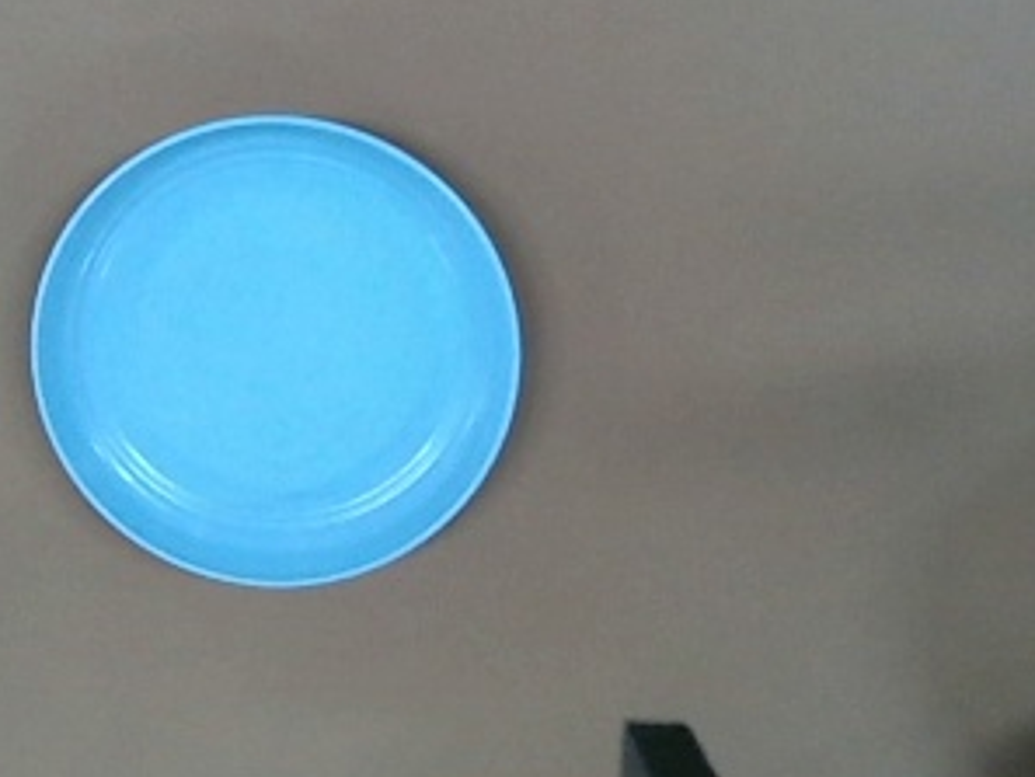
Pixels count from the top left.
Q1. A card covers exactly one half of the image, left or right. Which half must it be if the blue plate near <273, 325> is showing?
A1. right

Q2. Panning which way, left or right, would bring the blue plate near <273, 325> through the centre of the view before it exits?
A2. left

